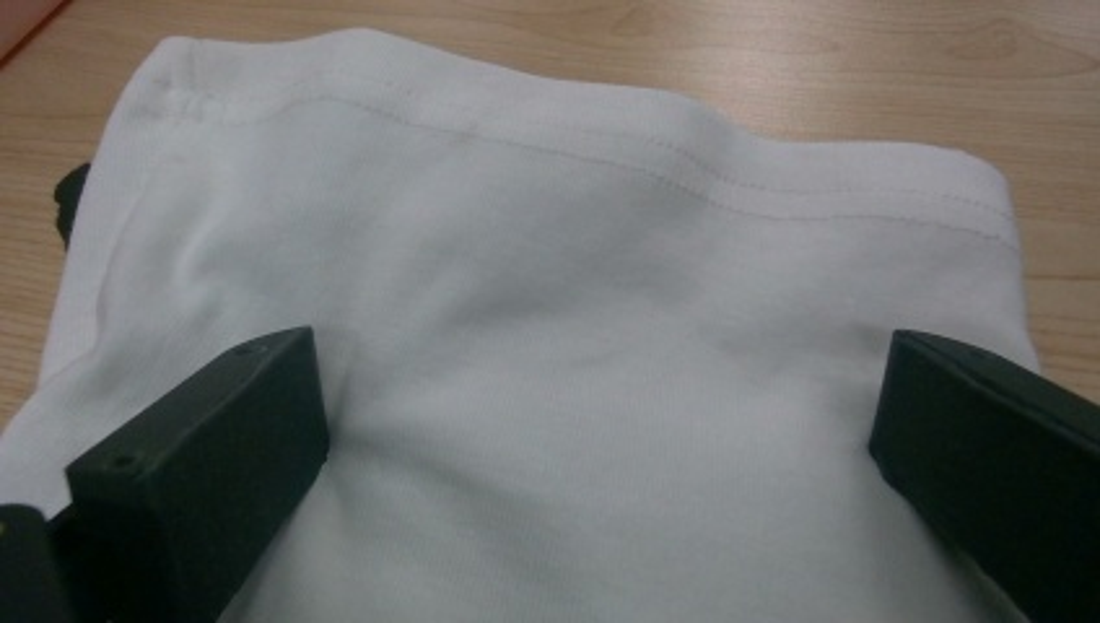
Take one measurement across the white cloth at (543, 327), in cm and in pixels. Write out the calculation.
Physical size: about 16.0 cm
Endpoints: (53, 327), (1023, 327)
Size in pixels = 1023 - 53 = 970 px
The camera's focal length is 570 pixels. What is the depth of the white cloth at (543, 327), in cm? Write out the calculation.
Distance = focal length * physical size / size in pixels = 570 * 16.0 / 970 = 9.4 cm
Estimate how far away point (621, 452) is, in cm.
8.4
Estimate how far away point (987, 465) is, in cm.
6.7
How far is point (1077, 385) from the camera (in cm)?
10.7
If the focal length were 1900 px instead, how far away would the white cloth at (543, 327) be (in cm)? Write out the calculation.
Distance = focal length * physical size / size in pixels = 1900 * 16.0 / 970 = 31.3 cm
